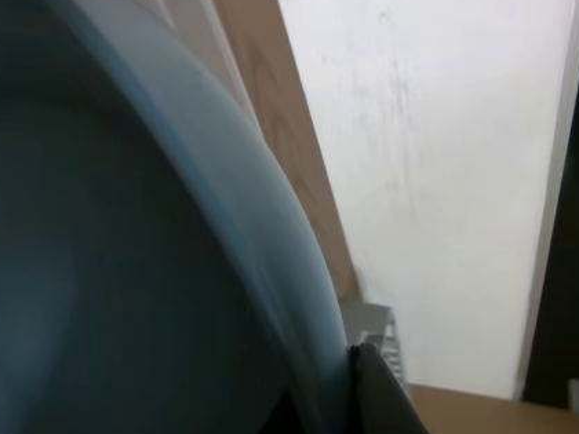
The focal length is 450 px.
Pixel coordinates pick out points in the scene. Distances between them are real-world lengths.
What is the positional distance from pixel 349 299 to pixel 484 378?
0.517 m

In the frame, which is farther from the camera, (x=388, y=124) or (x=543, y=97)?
(x=388, y=124)

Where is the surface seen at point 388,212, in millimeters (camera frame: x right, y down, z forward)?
(179, -7, 794)

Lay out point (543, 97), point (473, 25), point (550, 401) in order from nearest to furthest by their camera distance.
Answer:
point (473, 25) < point (543, 97) < point (550, 401)

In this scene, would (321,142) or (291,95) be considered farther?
(321,142)

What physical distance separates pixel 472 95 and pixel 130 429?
572mm

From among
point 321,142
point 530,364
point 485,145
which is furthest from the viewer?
point 530,364

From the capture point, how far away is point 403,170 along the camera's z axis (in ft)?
2.334

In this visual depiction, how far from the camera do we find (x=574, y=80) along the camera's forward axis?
1.718ft

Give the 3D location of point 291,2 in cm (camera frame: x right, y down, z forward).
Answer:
(0.3, -27.4, 56.6)

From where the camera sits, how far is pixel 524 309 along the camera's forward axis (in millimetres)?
886

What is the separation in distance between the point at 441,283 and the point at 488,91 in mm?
453

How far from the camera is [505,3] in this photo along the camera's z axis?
48.3 centimetres

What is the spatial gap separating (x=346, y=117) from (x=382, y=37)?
141 millimetres

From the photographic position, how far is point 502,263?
0.802 meters

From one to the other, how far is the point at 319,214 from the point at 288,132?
174 mm

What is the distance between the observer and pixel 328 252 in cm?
80.1

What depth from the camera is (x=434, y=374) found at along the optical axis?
120.6 cm

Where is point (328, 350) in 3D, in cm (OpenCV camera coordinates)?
(0.7, 2.2, 7.3)

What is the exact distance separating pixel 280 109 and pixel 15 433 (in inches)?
19.44

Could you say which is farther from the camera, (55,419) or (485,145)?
(485,145)

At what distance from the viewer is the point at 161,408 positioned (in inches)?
5.48

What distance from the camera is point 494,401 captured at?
1.253 meters
